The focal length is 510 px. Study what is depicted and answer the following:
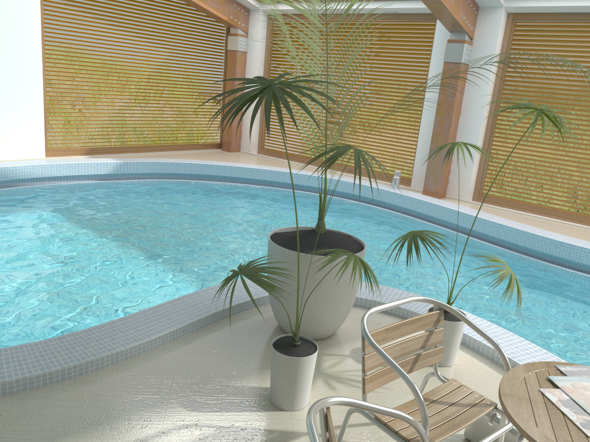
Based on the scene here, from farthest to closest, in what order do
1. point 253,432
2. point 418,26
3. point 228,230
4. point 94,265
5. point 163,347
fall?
point 418,26 → point 228,230 → point 94,265 → point 163,347 → point 253,432

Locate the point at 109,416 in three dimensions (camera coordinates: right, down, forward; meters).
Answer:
(-0.90, 0.95, 2.49)

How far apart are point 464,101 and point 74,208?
6180 millimetres

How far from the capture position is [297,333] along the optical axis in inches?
104

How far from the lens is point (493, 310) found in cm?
487

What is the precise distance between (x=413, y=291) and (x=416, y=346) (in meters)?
2.87

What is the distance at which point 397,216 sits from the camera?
8218 millimetres

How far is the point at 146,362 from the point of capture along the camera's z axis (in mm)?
2974

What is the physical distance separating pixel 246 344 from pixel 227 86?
29.1 ft

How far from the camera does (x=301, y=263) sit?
10.4ft

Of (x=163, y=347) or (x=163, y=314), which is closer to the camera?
(x=163, y=347)

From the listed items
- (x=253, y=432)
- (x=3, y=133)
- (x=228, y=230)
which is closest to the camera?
(x=253, y=432)

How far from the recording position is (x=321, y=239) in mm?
3318

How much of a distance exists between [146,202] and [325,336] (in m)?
4.87

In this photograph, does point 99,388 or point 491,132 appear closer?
point 99,388

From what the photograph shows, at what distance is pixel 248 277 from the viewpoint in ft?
8.13

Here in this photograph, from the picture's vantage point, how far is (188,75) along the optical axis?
11.0 metres

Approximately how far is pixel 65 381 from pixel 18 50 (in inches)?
274

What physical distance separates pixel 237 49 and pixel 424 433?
406 inches

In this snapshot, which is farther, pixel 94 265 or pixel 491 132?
pixel 491 132

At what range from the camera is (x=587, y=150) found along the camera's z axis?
776cm

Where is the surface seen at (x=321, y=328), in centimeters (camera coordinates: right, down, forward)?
(17, 70, 333)

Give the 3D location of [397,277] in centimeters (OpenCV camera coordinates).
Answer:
(110, 60, 550)
